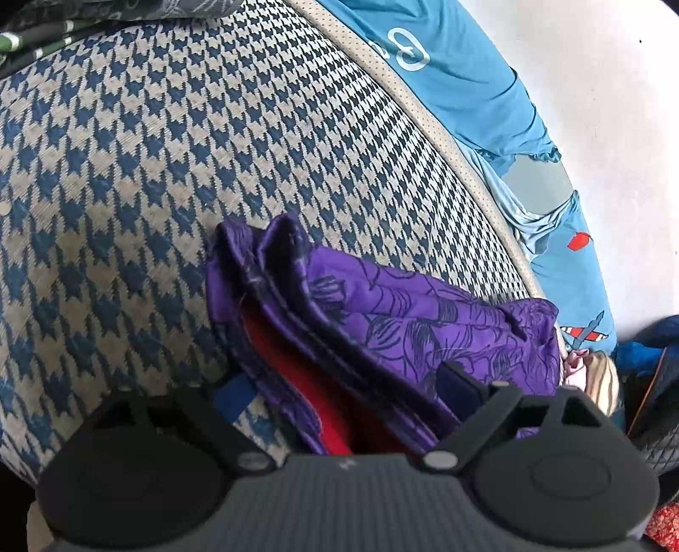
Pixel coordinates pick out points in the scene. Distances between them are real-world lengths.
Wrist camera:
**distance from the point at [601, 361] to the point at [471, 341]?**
Straight line: 665 millimeters.

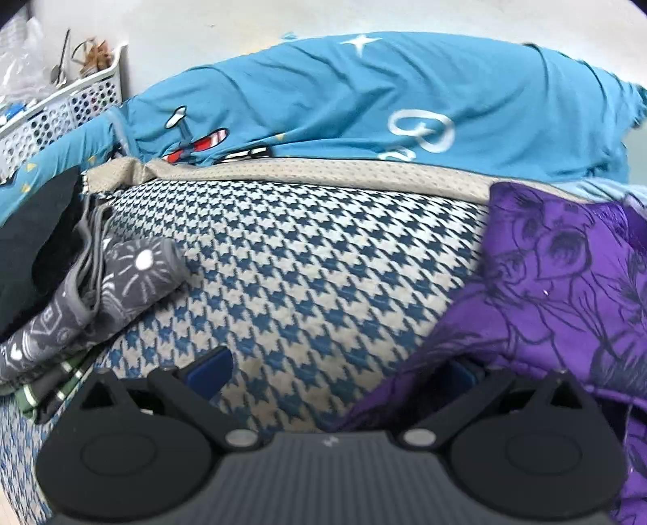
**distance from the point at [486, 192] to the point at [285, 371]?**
Straight line: 243 millimeters.

